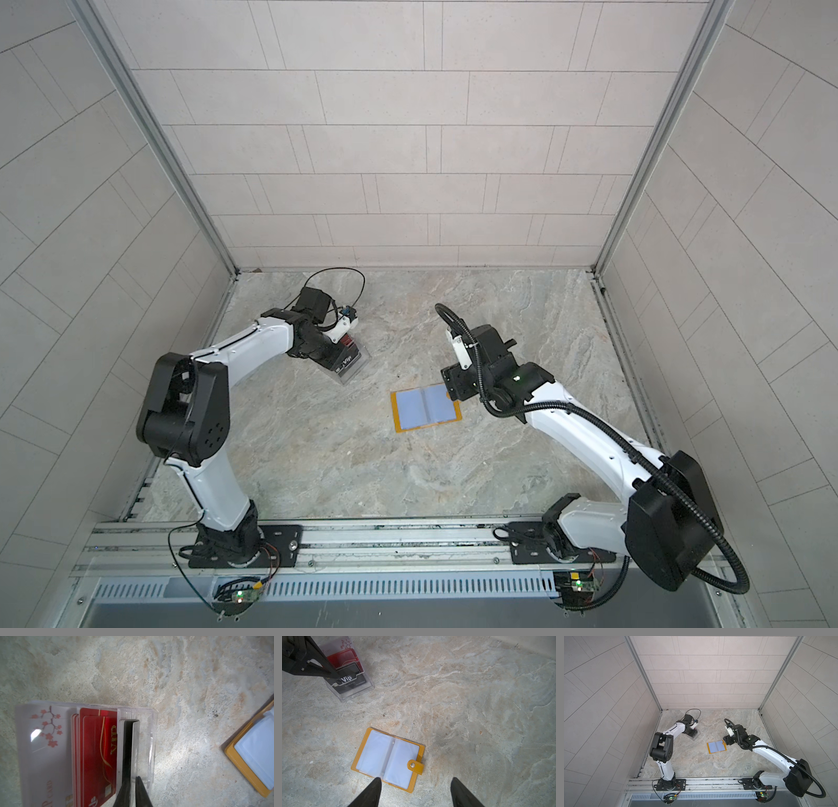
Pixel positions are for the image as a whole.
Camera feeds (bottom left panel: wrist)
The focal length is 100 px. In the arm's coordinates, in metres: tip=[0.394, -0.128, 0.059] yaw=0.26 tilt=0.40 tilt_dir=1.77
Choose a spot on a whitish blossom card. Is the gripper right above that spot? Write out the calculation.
Whitish blossom card: at (44, 732)
Spot straight below the gripper: (130, 760)
Gap right in the picture ≈ -0.068 m
Gap up in the picture ≈ 0.048 m
Picture right, in the arm's axes = (cos(yaw), sin(yaw)) = (cos(0.26), sin(0.26)) = (0.966, 0.257)
Picture up, in the arm's axes = (-sin(yaw), cos(yaw)) = (-0.257, 0.966)
Move = gap right × picture right + gap up × picture up = -0.068 × (0.966, 0.257) + 0.048 × (-0.257, 0.966) = (-0.078, 0.029) m
Goal = tip + move = (0.394, -0.128) + (-0.078, 0.029) = (0.316, -0.099) m
Length of the move = √((-0.078)² + 0.029²) = 0.083 m
Lined up (within 0.02 m)? 0.083 ≥ 0.02, so no
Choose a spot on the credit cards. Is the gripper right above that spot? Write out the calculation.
Credit cards: at (96, 754)
Spot straight below the gripper: (130, 760)
Gap right in the picture ≈ -0.032 m
Gap up in the picture ≈ 0.028 m
Picture right, in the arm's axes = (cos(yaw), sin(yaw)) = (cos(0.26), sin(0.26)) = (0.966, 0.257)
Picture up, in the arm's axes = (-sin(yaw), cos(yaw)) = (-0.257, 0.966)
Move = gap right × picture right + gap up × picture up = -0.032 × (0.966, 0.257) + 0.028 × (-0.257, 0.966) = (-0.038, 0.019) m
Goal = tip + move = (0.394, -0.128) + (-0.038, 0.019) = (0.356, -0.109) m
Length of the move = √((-0.038)² + 0.019²) = 0.042 m
Lined up (within 0.02 m)? 0.042 ≥ 0.02, so no
